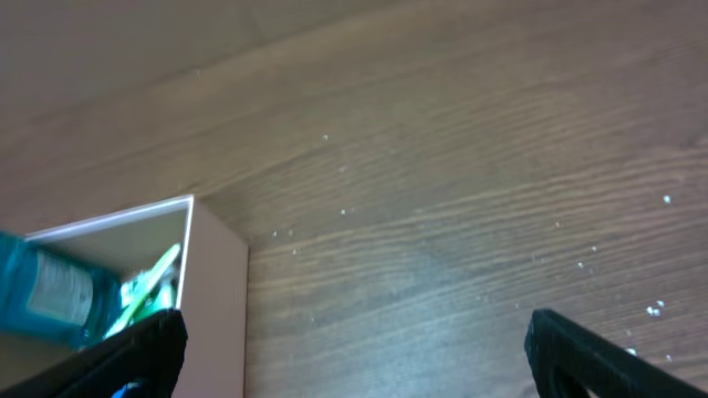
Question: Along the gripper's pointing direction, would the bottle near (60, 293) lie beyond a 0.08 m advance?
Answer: yes

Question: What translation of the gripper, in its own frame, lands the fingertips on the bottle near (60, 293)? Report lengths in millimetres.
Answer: 255 mm left, 134 mm down, 174 mm forward

